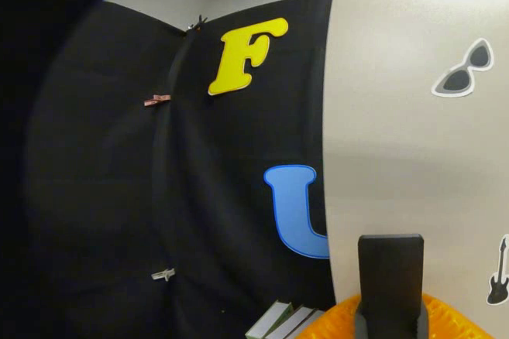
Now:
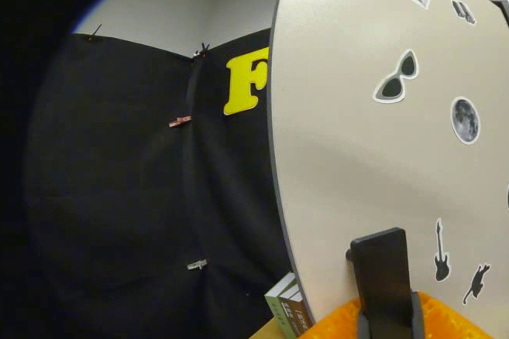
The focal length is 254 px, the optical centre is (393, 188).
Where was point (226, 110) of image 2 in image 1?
[211, 89]
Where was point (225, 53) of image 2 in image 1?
[223, 26]
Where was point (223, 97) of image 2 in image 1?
[211, 74]
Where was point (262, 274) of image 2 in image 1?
[238, 290]
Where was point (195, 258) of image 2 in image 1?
[161, 267]
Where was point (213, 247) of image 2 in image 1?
[182, 254]
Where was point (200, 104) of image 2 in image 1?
[183, 82]
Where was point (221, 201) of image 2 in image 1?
[194, 201]
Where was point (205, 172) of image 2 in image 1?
[178, 164]
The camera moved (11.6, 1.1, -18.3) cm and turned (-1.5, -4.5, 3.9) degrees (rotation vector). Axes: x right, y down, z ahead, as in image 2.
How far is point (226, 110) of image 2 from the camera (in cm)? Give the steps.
Match in image 1: (211, 89)
Lens distortion: too large to triangulate
Estimated depth ~ 86.0 cm
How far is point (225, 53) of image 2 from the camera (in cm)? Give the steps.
Match in image 1: (223, 26)
Lens distortion: too large to triangulate
Estimated depth ~ 83.9 cm
